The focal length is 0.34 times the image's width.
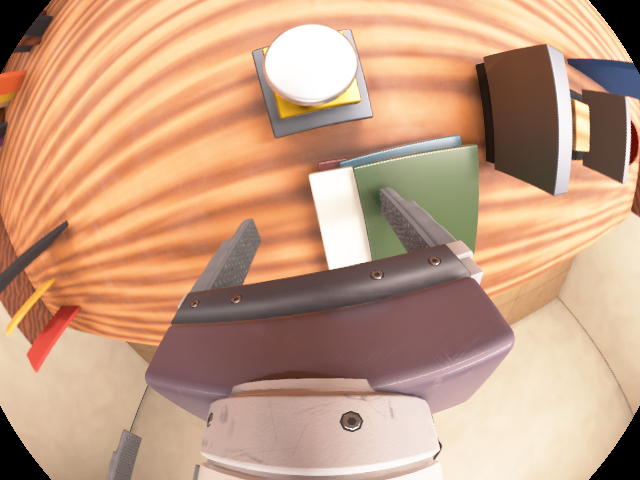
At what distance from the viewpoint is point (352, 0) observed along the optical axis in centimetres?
11.9

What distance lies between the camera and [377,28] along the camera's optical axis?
13.6 centimetres

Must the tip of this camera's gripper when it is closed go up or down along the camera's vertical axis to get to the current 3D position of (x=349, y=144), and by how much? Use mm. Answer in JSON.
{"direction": "up", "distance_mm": 73}

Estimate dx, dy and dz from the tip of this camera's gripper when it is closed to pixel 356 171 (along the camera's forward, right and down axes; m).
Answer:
(-0.011, 0.033, -0.036)

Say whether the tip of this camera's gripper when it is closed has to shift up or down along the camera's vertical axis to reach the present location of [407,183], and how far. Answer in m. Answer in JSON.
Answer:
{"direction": "up", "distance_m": 0.029}

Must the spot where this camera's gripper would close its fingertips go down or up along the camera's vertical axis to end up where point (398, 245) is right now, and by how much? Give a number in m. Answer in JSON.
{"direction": "down", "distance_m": 0.027}

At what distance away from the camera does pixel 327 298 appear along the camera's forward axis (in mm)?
65

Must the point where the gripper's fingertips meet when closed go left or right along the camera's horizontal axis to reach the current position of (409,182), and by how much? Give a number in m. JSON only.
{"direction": "right", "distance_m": 0.082}

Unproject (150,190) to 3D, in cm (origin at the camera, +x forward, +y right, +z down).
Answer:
(21.3, -21.6, -6.3)

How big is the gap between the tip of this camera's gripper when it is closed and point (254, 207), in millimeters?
84

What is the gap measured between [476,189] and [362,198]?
0.406 feet

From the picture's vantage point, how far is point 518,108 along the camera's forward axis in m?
0.112

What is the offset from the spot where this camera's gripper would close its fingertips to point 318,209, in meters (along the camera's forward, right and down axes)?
(0.014, 0.001, -0.007)

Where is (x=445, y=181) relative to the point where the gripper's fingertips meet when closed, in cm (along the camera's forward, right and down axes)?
(-0.9, 12.0, -3.4)

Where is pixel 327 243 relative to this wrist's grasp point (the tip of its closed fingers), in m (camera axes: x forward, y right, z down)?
(0.031, 0.010, 0.024)

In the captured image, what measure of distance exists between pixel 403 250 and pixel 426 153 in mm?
99

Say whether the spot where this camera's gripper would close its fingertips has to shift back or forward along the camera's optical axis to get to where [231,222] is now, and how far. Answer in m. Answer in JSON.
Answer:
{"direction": "forward", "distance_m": 0.053}

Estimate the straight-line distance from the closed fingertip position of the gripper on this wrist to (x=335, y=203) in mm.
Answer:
23

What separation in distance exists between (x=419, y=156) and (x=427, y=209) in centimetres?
5.2

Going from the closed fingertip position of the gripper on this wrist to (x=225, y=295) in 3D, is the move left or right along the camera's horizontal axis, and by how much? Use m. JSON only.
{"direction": "left", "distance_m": 0.034}
